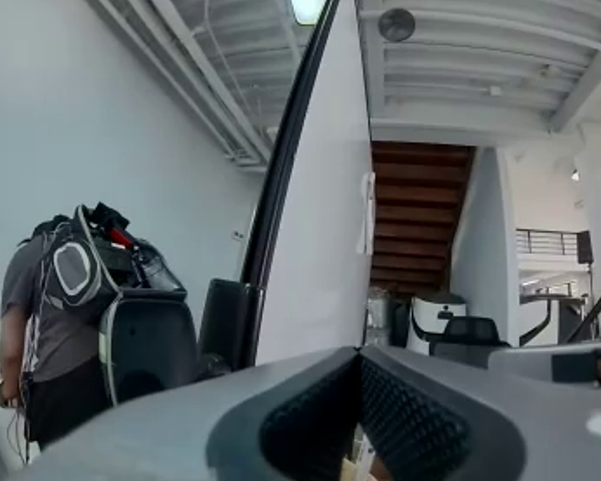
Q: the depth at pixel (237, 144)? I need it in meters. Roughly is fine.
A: It's about 2.88 m away.
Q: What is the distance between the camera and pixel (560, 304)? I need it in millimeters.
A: Approximately 1537 mm.
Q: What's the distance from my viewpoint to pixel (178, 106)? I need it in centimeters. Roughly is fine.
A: Depth: 224 cm.
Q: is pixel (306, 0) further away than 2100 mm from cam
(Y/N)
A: N
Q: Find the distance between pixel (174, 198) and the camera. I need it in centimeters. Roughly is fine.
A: Roughly 239 cm from the viewpoint.
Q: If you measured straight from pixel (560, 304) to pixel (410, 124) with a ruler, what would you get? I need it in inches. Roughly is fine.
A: Just about 80 in.
